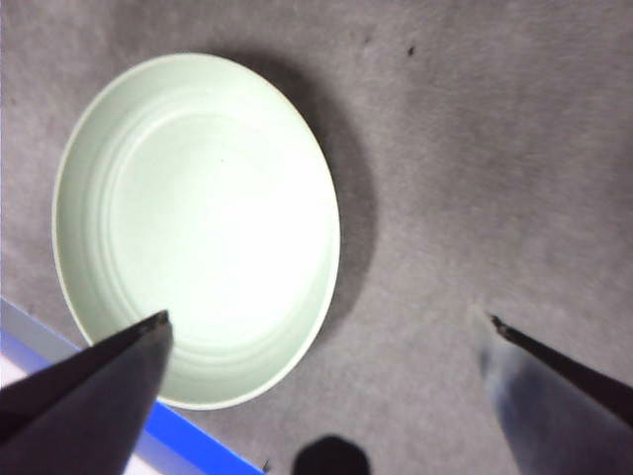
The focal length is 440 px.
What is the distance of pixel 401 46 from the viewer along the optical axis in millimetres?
225

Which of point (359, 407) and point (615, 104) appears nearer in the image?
point (615, 104)

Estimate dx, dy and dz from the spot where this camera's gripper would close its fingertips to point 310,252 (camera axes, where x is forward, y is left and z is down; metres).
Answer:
(0.108, 0.008, -0.017)

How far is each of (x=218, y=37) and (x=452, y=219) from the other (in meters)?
0.172

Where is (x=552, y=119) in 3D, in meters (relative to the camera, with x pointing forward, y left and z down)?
(0.202, -0.103, -0.053)

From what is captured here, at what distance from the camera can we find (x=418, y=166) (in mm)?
225

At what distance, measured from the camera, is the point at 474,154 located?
21.5 centimetres

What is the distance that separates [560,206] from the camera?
20.3 centimetres

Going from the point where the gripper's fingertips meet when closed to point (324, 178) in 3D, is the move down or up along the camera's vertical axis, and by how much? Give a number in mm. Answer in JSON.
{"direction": "up", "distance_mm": 54}

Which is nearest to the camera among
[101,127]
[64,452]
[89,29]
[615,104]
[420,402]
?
[64,452]

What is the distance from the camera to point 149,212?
0.935ft

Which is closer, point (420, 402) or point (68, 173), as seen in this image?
point (420, 402)

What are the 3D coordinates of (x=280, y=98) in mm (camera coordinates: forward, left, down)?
(222, 22, -69)

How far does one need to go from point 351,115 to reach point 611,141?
12.0 centimetres

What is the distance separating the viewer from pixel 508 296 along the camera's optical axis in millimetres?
214

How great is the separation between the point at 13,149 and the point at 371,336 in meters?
0.306

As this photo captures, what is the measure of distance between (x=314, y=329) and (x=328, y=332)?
0.095 feet

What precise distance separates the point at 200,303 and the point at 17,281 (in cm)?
18.0

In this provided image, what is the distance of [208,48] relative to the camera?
268 millimetres

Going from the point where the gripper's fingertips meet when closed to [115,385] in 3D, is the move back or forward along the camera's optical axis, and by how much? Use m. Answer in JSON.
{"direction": "back", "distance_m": 0.035}

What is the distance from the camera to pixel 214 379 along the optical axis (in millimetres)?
261

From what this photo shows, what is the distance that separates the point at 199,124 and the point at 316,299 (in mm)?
126

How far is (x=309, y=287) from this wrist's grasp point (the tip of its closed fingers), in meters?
0.108

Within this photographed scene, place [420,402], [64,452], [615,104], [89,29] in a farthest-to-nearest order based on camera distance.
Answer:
[89,29] → [420,402] → [615,104] → [64,452]

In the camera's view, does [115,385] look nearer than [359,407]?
Yes

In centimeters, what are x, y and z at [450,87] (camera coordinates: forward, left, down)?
(21.8, -6.1, -7.2)

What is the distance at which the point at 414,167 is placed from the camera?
0.741ft
